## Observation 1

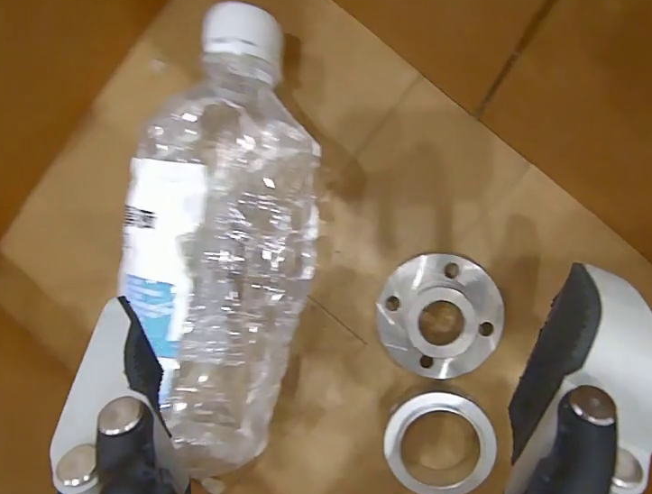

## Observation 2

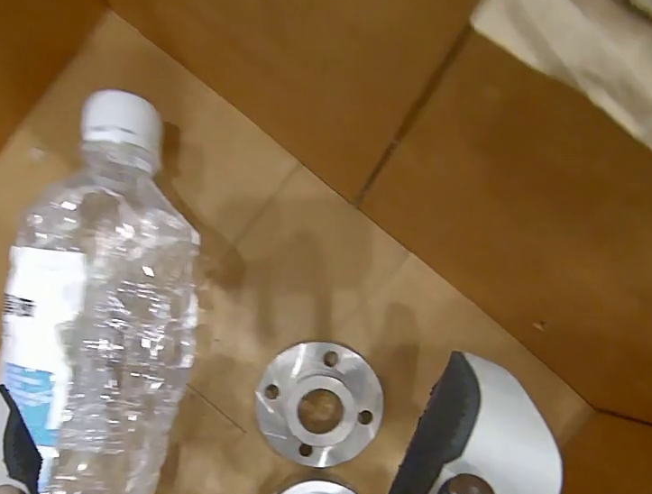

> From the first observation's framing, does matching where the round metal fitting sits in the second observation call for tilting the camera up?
yes
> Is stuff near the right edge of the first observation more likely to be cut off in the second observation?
no
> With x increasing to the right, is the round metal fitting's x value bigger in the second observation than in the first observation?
no
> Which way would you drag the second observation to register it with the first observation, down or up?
up
